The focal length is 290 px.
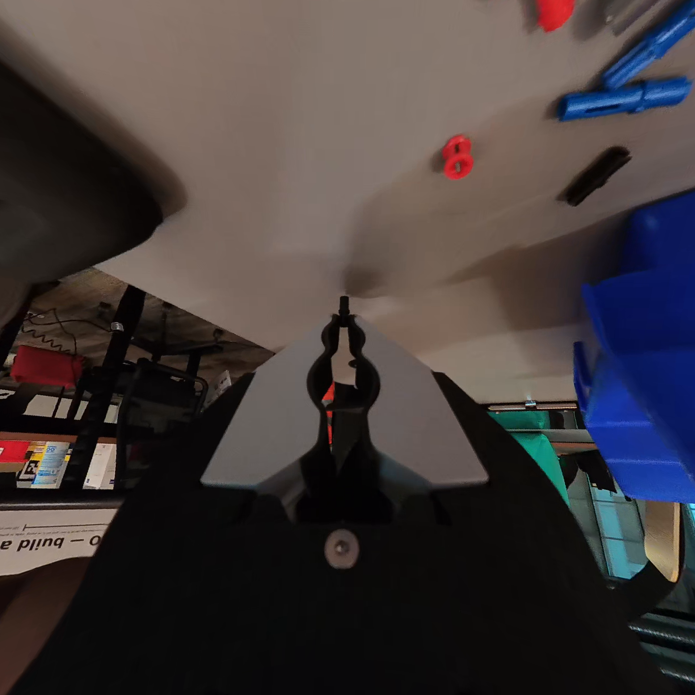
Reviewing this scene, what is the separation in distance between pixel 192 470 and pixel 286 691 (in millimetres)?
43

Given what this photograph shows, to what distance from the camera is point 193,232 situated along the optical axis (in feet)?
0.39

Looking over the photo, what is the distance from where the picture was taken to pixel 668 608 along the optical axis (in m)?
4.66

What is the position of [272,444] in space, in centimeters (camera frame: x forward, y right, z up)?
(7.2, -1.9, -2.4)

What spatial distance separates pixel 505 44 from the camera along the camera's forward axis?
0.202 feet

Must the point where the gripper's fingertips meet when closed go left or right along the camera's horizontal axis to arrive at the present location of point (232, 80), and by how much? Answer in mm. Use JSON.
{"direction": "left", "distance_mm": 27}

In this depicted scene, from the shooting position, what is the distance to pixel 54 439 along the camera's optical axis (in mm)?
1344

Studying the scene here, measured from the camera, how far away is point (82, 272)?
55.33 inches

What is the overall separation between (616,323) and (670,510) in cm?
118.8

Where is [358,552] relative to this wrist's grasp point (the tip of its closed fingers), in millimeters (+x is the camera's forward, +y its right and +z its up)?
(-102, 3, -50)

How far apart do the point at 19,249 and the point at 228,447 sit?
0.11 metres

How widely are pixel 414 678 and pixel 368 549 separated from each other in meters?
0.02

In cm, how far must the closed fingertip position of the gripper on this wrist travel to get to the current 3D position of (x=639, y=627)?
656.3

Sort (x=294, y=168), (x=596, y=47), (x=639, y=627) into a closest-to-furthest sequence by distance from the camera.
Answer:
(x=596, y=47) → (x=294, y=168) → (x=639, y=627)

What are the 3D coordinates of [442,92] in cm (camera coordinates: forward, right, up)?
(7.0, 2.3, 6.1)

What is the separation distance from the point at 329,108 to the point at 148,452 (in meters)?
1.99

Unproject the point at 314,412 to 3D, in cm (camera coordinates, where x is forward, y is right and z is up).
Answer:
(8.1, -0.9, -1.8)

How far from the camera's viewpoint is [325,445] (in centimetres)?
7.5

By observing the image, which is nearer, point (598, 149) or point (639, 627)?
point (598, 149)

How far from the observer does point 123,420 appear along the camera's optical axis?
4.909ft

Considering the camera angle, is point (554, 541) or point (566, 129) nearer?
point (554, 541)

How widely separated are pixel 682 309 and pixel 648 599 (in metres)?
1.25

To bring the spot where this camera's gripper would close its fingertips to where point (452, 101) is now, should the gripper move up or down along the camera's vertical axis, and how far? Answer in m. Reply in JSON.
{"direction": "up", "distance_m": 0.045}

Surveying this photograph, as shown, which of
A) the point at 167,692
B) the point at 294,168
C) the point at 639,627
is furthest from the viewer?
the point at 639,627

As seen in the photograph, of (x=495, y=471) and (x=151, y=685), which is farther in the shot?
(x=495, y=471)

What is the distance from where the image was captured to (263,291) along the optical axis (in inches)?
6.31

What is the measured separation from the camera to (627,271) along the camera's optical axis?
0.361 feet
